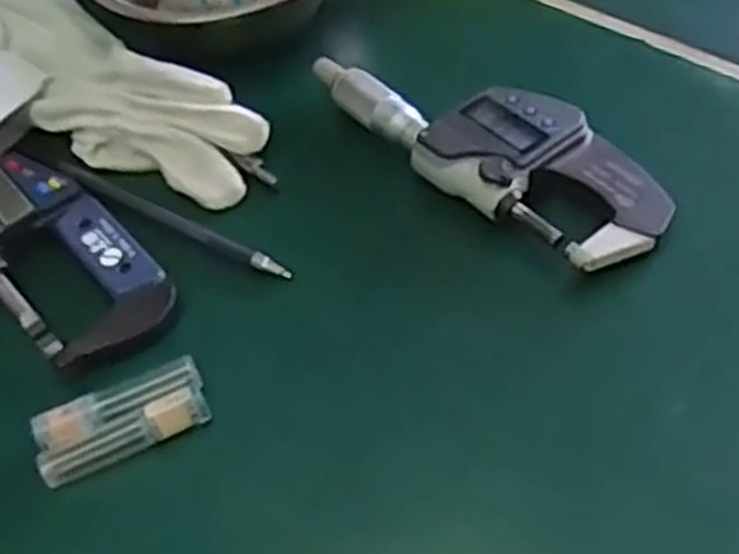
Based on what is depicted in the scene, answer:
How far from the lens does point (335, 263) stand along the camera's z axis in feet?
1.189

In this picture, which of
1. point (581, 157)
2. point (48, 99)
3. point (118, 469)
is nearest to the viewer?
point (118, 469)

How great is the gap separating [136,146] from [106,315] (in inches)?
3.34

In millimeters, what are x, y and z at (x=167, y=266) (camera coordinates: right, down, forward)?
(-76, -4, 364)

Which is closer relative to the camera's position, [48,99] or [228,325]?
[228,325]

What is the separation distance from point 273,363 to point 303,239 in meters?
0.054

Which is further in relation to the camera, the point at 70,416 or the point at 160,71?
the point at 160,71

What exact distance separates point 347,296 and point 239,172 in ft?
0.246

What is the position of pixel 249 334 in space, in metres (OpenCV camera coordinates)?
(-0.043, 0.021, 0.347)

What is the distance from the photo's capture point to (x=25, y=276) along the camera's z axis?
1.204ft

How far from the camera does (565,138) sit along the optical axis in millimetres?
359

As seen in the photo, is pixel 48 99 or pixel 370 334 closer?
pixel 370 334

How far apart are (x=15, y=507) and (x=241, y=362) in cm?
8.7

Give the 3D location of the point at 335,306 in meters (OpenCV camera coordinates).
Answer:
(-0.012, 0.011, 0.352)

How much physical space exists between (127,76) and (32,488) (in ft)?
0.555

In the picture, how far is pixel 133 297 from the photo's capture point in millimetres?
355

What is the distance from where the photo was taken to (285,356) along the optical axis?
1.126 ft

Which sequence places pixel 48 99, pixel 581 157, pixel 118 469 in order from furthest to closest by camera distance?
pixel 48 99 → pixel 581 157 → pixel 118 469

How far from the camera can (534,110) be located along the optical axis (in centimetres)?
36.6

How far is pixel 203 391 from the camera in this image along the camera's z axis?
0.336m

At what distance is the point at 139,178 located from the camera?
0.398 m

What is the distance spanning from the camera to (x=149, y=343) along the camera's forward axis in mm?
348

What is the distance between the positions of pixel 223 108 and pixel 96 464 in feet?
0.489
